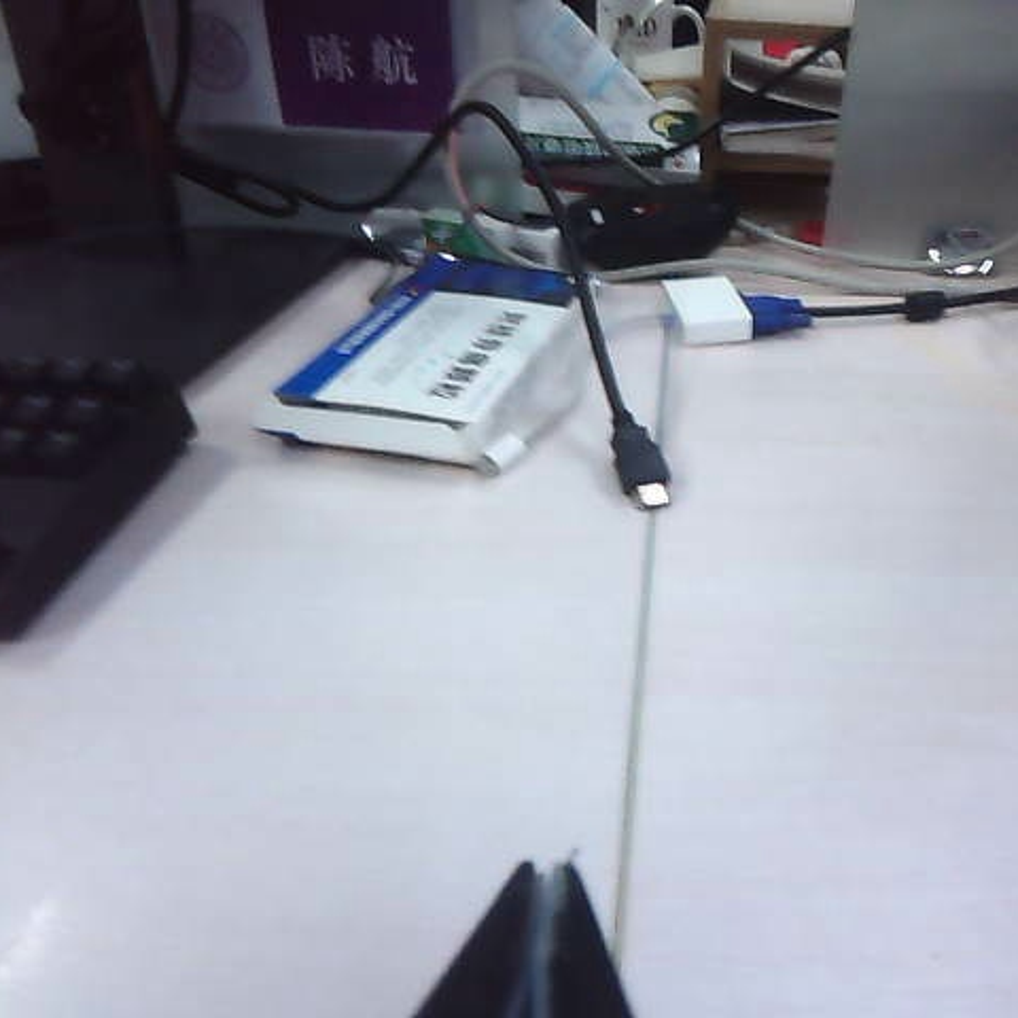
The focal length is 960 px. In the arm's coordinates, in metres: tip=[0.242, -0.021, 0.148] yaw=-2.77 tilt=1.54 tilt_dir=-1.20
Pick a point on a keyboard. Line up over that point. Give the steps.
Keyboard: pixel (26, 488)
Spot straight below the gripper: below the image
Offset right in the image: about -0.214 m
Offset up in the image: about 0.238 m
Image right, in the arm's axes = (cos(yaw), sin(yaw)) = (cos(-2.77), sin(-2.77)) = (-0.932, -0.363)
Image up, in the arm's axes = (-sin(yaw), cos(yaw)) = (0.363, -0.932)
Move = offset right * image right + offset up * image up = -0.214 * (-0.932, -0.363) + 0.238 * (0.363, -0.932) = (0.286, -0.144) m
Target = tip + move = (0.242, -0.021) + (0.286, -0.144) = (0.528, -0.165) m
Distance to move = sqrt(0.286^2 + (-0.144)^2) = 0.320 m
Lined up to begin with (within 0.02 m)? 0.320 >= 0.02, so no
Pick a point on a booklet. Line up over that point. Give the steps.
Booklet: pixel (442, 374)
Spot straight below the gripper: below the image
Offset right in the image: about -0.086 m
Offset up in the image: about 0.349 m
Image right, in the arm's axes = (cos(yaw), sin(yaw)) = (cos(-2.77), sin(-2.77)) = (-0.932, -0.363)
Image up, in the arm's axes = (-sin(yaw), cos(yaw)) = (0.363, -0.932)
Move = offset right * image right + offset up * image up = -0.086 * (-0.932, -0.363) + 0.349 * (0.363, -0.932) = (0.207, -0.294) m
Target = tip + move = (0.242, -0.021) + (0.207, -0.294) = (0.449, -0.315) m
Distance to move = sqrt(0.207^2 + (-0.294)^2) = 0.360 m
Lined up to begin with (within 0.02 m)? 0.360 >= 0.02, so no
